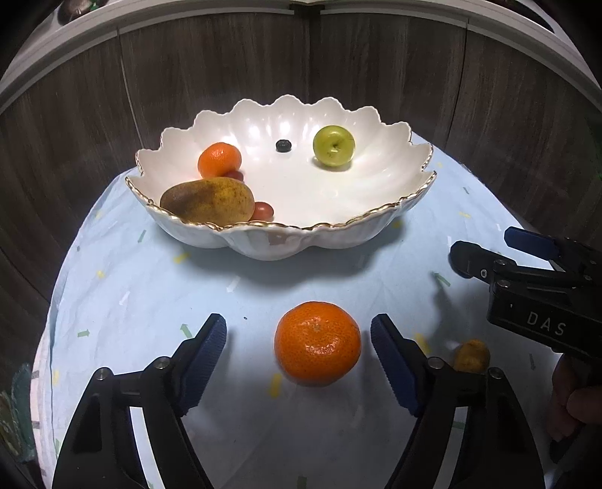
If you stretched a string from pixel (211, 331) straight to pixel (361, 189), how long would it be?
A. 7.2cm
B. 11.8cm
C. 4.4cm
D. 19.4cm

D

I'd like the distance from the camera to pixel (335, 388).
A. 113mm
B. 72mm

A

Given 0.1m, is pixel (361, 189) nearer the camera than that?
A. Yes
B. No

B

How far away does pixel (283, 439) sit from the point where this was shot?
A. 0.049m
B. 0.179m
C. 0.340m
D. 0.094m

D

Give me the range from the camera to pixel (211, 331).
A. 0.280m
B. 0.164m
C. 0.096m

C

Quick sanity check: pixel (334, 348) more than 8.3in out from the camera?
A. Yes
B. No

B

